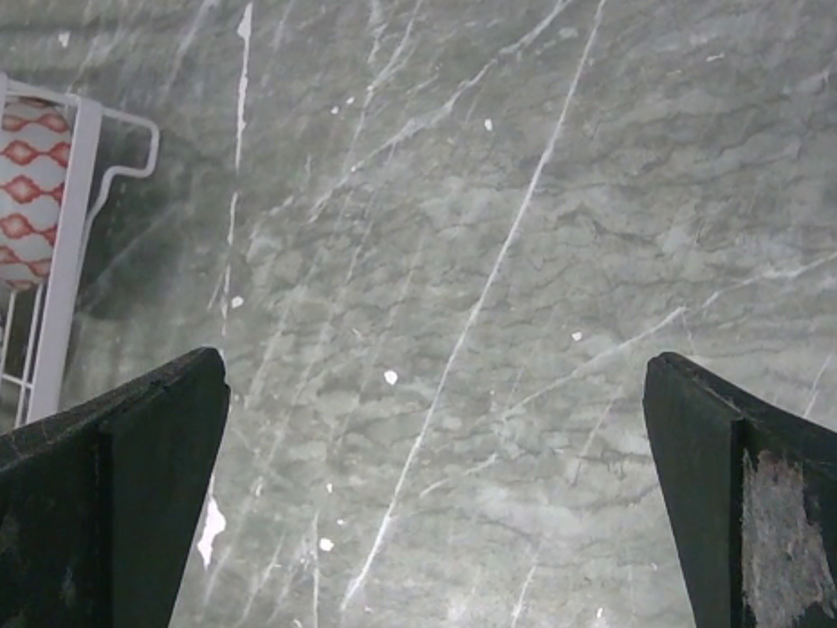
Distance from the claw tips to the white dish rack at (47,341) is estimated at 346 mm.
